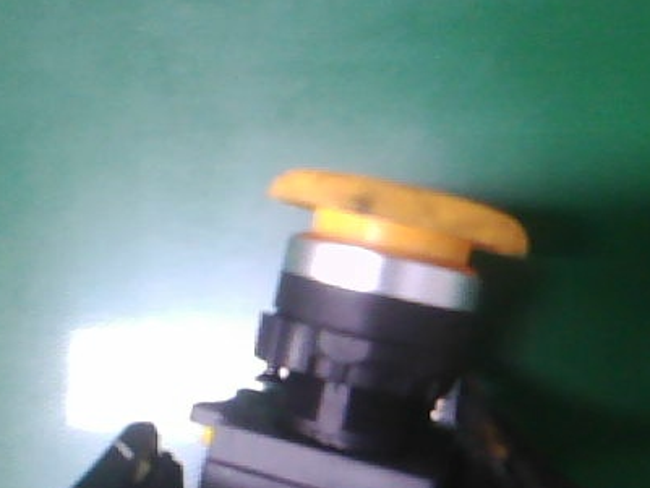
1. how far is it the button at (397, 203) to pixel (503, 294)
0.040 m
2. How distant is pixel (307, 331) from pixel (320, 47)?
0.061 m
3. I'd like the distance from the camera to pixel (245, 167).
0.141 m
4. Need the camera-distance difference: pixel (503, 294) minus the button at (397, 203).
0.032 m
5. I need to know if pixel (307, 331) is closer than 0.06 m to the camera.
No
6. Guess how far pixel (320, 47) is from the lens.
0.141 m
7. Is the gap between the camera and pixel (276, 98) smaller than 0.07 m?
No
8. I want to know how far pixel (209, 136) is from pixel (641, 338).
0.080 m
